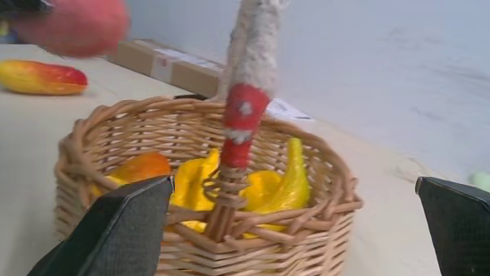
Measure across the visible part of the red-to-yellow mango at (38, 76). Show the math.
True size ~ 4.4 cm
Opposite edges: (37, 94), (40, 62)
Size in the image = sqrt((40 - 37)**2 + (94 - 62)**2) = 32 px
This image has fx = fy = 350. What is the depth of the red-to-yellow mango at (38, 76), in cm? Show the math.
Depth = focal length * true size / size in the image = 350 * 4.4 / 32 = 48.1 cm
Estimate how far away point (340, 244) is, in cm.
21.6
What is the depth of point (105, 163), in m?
0.254
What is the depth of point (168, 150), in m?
0.320
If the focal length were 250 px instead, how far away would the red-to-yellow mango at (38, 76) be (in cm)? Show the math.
Depth = focal length * true size / size in the image = 250 * 4.4 / 32 = 34.4 cm
